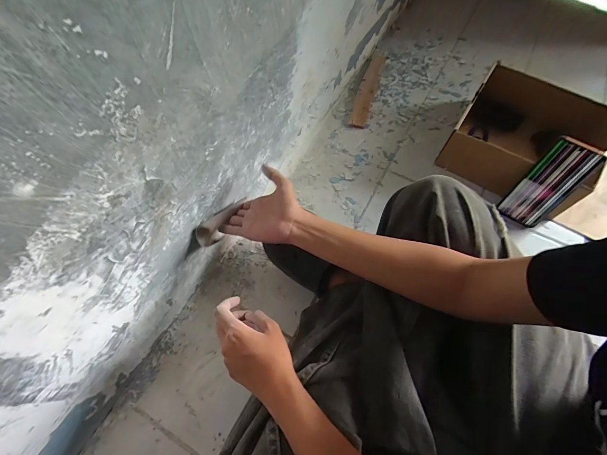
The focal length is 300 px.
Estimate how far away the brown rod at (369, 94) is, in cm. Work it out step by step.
Opposite edges: (379, 51), (355, 127)
Physical size ≈ 20.8 cm
Size in the image = sqrt((379 - 355)^2 + (127 - 51)^2) = 80 px
Distance from the camera = focal length * physical size / size in the image = 300 * 20.8 / 80 = 78.0 cm
